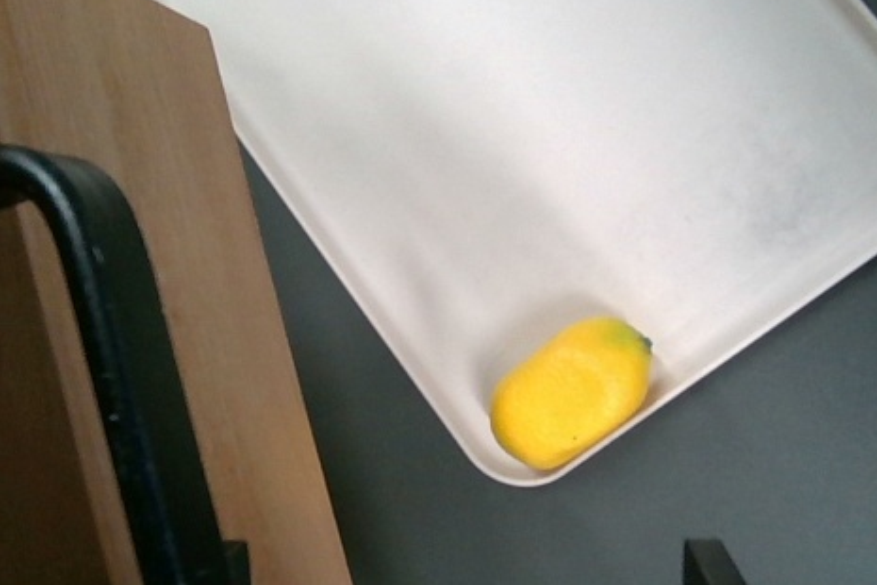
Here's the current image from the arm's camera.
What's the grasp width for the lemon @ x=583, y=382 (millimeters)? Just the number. 47
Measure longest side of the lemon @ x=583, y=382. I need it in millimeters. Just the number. 79
